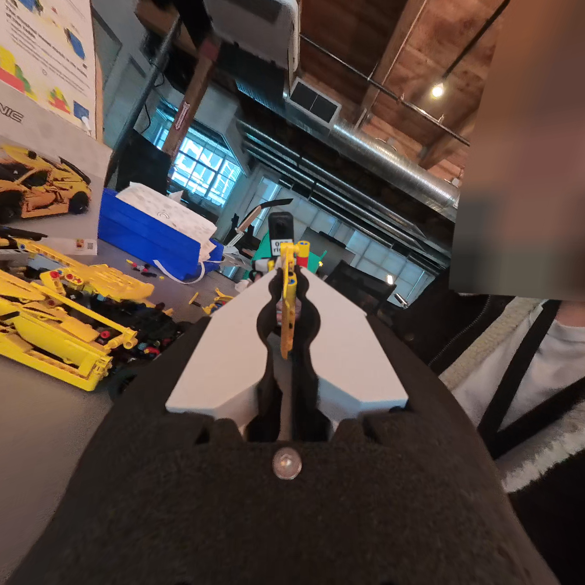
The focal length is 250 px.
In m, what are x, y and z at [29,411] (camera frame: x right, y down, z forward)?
(-0.177, 0.080, 0.166)

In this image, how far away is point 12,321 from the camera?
189mm

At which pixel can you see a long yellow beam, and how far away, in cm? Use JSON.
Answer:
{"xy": [288, 303], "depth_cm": 13.5}

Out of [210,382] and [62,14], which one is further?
[62,14]

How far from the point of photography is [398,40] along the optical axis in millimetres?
2270

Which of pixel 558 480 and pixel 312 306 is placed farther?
pixel 558 480

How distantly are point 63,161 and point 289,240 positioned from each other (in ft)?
1.166

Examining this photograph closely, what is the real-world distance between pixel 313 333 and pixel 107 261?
0.511 meters

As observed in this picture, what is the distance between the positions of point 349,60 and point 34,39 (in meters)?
4.041

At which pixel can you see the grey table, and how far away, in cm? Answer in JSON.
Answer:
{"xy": [47, 427], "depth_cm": 16.2}

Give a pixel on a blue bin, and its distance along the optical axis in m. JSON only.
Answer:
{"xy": [148, 234], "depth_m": 0.550}

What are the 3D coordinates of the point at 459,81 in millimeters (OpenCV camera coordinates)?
(1848, -2336, 2714)

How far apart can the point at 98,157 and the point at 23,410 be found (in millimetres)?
425

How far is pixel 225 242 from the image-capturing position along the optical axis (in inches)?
128.15

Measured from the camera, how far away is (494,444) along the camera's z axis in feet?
0.800

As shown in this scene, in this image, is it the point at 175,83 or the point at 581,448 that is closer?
the point at 581,448

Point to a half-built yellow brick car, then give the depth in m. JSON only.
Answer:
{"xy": [63, 329], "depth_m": 0.187}

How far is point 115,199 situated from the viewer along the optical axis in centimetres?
53.0

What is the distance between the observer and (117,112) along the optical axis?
4265 millimetres

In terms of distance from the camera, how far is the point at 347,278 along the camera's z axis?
5.030 ft

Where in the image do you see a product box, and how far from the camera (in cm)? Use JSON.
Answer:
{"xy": [47, 177], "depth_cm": 34.2}

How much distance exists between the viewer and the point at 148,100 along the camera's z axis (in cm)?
488.5
